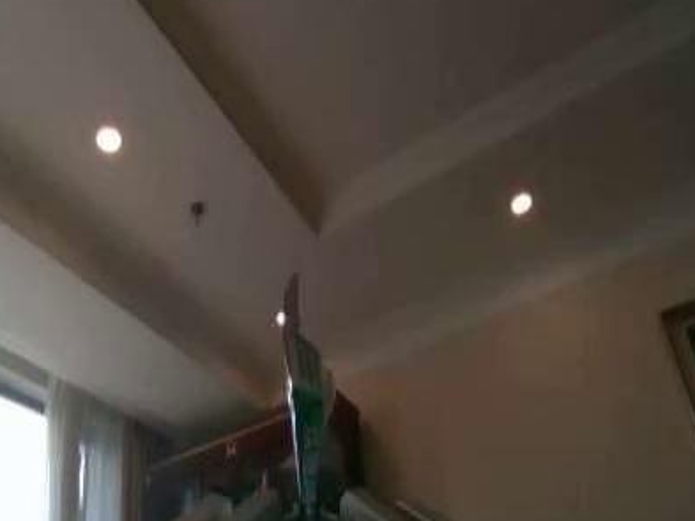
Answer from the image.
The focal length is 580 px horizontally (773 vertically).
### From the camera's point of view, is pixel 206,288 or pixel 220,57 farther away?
Pixel 206,288 is the farther one.

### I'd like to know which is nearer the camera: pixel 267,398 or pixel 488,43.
The nearer one is pixel 488,43.

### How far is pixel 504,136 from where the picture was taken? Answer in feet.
The camera is 9.5 feet from pixel 504,136.

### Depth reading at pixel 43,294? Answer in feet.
Roughly 9.5 feet from the viewpoint.

